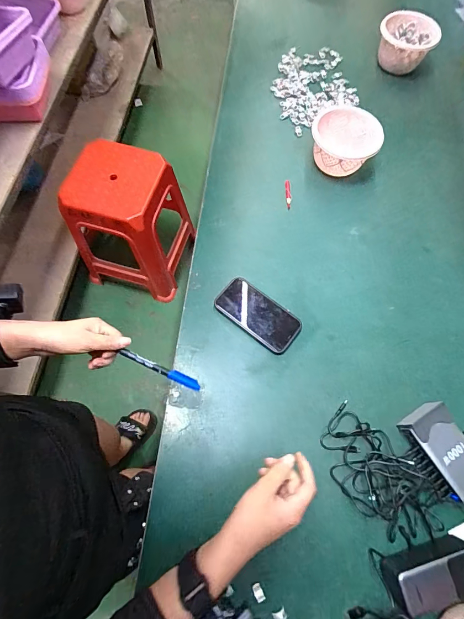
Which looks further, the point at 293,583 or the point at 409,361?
the point at 409,361

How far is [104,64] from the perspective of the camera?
1.32 metres

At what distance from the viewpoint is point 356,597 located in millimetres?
462

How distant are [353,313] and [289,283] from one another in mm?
135

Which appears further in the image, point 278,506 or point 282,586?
point 282,586

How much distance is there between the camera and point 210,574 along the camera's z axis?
29.9cm

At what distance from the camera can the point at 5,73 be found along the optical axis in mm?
723

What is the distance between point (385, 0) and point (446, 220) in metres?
0.79

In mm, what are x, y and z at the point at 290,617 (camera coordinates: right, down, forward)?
(80, 423, 449)

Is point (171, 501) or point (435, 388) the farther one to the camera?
point (435, 388)

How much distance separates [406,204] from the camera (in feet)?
2.36

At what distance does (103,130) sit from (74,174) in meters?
0.47

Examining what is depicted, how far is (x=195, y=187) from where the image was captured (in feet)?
6.55

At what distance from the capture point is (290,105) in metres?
0.79

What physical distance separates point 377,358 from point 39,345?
0.53 m

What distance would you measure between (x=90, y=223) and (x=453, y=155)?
1.01 m

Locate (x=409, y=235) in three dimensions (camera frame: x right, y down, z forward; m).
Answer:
(0.375, -0.157, 0.690)

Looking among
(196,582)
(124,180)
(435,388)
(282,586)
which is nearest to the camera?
(196,582)

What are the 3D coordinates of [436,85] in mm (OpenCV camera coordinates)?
(541, -591, 865)

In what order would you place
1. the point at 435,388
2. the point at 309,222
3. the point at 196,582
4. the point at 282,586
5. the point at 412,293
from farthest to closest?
the point at 309,222
the point at 412,293
the point at 435,388
the point at 282,586
the point at 196,582

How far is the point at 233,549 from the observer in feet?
1.01

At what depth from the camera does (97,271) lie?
4.037ft

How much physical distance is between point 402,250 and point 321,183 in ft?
0.76
